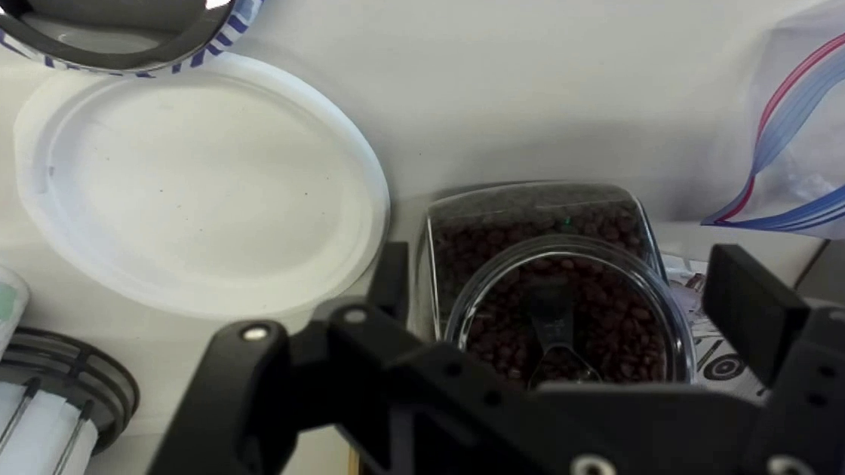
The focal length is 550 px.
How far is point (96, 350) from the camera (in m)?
0.463
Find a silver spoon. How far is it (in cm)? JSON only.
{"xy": [554, 330], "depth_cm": 29.9}
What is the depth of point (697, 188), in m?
0.411
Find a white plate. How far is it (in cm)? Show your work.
Position in the image: (206, 181)
Endpoints: (30, 216), (381, 167)
Span in pixels = sqrt((381 - 30)^2 + (216 - 167)^2) = 354 px
True span: about 22.2 cm
Distance = focal length * true span / span in pixels = 550 * 22.2 / 354 = 34.5 cm
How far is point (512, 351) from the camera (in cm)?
29.8
